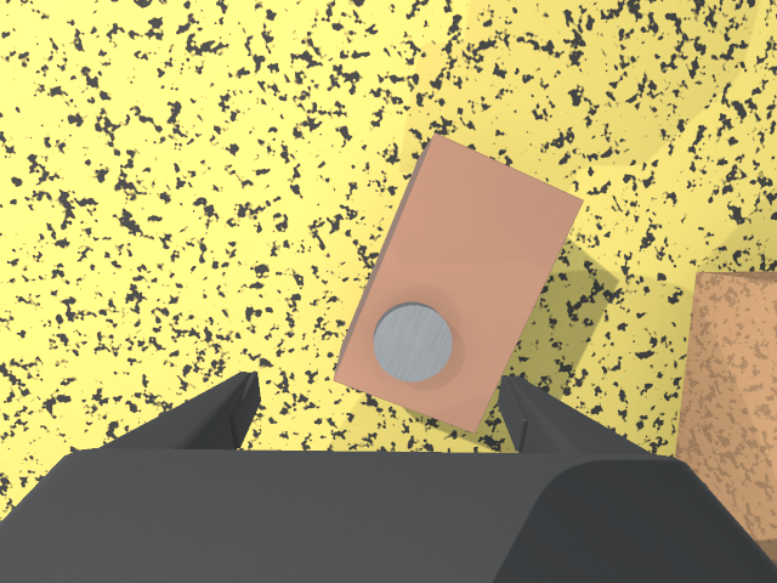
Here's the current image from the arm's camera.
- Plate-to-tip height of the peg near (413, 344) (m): 0.007 m
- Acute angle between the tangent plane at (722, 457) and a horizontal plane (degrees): 90 deg
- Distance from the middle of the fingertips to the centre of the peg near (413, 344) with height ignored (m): 0.013 m
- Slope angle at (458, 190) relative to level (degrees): 0 deg
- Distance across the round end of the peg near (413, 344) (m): 0.028 m
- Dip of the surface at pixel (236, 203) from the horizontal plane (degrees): 0 deg
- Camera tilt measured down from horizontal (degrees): 81 deg
